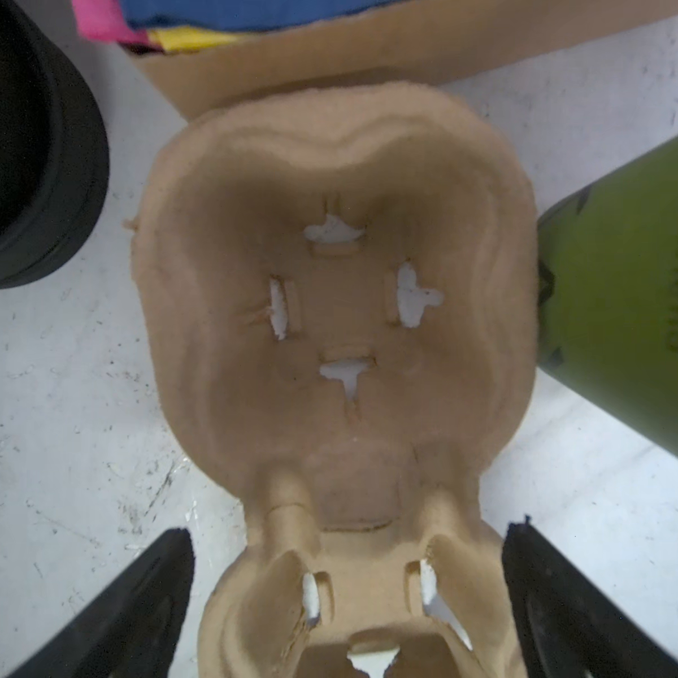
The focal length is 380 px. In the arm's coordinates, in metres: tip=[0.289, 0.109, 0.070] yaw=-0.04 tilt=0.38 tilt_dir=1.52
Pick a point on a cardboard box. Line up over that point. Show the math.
Cardboard box: at (421, 40)
Spot straight below the gripper: (346, 454)
Error right in the image ≈ 0.020 m
Error up in the image ≈ 0.124 m
Image right, in the arm's axes = (cos(yaw), sin(yaw)) = (cos(-0.04), sin(-0.04)) = (0.999, -0.040)
Image up, in the arm's axes = (-sin(yaw), cos(yaw)) = (0.040, 0.999)
Move = error right * image right + error up * image up = 0.020 * (0.999, -0.040) + 0.124 * (0.040, 0.999) = (0.025, 0.123) m
New position = tip + move = (0.289, 0.109) + (0.025, 0.123) = (0.314, 0.232) m
Distance to move = sqrt(0.025^2 + 0.123^2) = 0.126 m
Lined up to begin with (within 0.02 m)? 0.126 >= 0.02, so no
